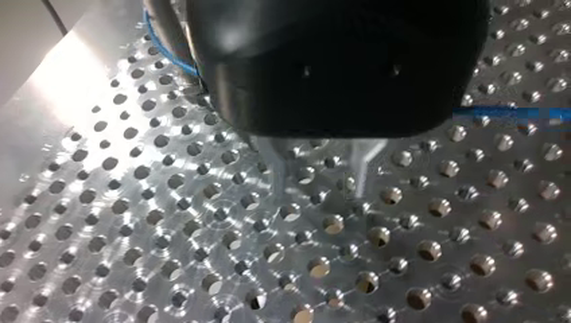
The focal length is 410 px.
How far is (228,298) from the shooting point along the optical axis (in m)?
0.17

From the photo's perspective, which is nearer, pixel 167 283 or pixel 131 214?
pixel 167 283

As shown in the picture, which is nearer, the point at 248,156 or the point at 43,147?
the point at 248,156

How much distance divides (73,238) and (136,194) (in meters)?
0.03

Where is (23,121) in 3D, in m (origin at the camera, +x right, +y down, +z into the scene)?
(-0.154, -0.030, 0.237)

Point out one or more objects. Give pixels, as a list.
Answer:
- thin blue cable (512, 113)

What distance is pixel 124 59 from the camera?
0.832 ft

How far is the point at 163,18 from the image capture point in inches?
7.49

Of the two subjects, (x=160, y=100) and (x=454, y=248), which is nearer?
(x=454, y=248)

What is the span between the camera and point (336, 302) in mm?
161

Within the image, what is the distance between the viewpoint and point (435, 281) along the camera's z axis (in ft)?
0.52

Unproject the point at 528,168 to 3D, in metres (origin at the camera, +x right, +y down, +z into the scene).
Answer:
(0.103, -0.002, 0.178)

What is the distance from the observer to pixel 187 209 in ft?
0.63

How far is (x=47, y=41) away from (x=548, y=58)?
12.02 inches

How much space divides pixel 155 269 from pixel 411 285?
10.7 cm

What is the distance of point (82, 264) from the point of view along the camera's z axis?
0.18 meters

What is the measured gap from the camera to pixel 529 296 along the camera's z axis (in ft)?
0.50

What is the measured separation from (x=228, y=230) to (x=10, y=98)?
17.3 cm
